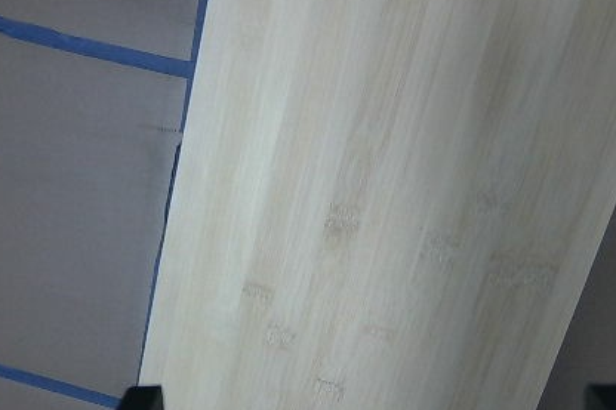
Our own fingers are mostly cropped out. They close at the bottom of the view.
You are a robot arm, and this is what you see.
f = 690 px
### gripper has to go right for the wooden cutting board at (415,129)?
yes

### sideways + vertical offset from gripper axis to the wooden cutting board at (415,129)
4.1 cm to the right / 4.8 cm up

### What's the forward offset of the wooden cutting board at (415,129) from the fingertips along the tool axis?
22.3 cm

